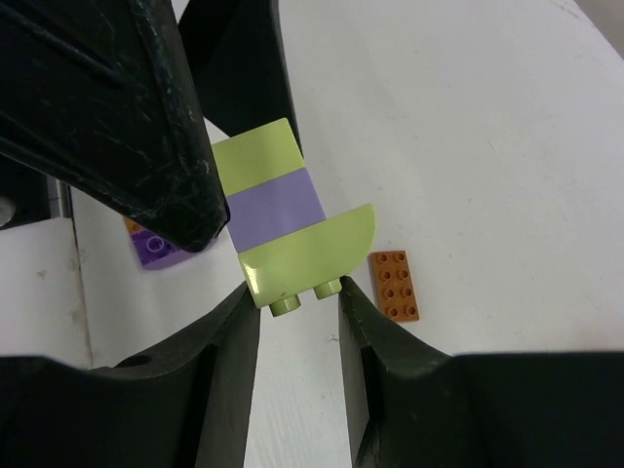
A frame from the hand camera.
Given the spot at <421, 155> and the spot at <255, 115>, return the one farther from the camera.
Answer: The spot at <421, 155> lies farther out.
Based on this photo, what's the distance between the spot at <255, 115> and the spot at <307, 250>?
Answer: 7.6 cm
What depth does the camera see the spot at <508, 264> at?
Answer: 36.6 cm or so.
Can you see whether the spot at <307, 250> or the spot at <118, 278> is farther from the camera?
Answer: The spot at <118, 278> is further.
